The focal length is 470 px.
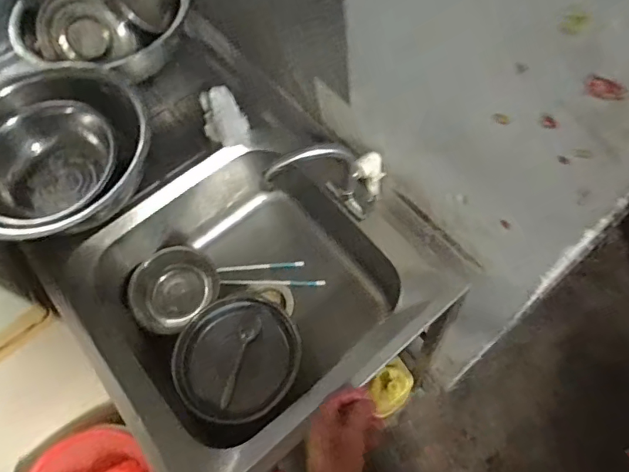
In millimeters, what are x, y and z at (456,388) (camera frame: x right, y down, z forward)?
(424, 453, 1367)

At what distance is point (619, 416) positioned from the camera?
59.48 inches

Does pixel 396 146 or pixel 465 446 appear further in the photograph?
pixel 465 446

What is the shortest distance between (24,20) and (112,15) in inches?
7.33

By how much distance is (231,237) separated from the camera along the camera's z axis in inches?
40.50

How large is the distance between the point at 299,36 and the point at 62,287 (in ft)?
1.81

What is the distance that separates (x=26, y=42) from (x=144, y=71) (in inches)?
8.58

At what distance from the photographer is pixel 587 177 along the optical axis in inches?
16.72

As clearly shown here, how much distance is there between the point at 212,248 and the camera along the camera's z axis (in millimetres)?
1022

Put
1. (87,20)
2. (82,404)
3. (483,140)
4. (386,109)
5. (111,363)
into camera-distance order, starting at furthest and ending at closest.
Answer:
(82,404)
(87,20)
(111,363)
(386,109)
(483,140)

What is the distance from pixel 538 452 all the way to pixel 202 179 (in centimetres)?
116.4

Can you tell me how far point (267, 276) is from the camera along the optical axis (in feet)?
3.19

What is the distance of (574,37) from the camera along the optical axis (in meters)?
0.35

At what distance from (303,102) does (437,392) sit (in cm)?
96.2

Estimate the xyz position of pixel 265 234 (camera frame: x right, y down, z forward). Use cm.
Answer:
(-10.3, -0.2, 101.5)

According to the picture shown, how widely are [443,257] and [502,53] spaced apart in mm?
423

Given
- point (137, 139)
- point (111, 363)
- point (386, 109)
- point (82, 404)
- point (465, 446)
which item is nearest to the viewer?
point (386, 109)

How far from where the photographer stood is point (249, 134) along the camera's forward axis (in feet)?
2.99

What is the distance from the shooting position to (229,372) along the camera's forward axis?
829mm

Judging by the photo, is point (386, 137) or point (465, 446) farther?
point (465, 446)

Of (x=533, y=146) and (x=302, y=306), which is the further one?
(x=302, y=306)

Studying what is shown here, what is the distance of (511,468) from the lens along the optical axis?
4.216ft

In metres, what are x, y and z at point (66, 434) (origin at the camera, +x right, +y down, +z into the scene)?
(-0.596, 0.480, 1.180)
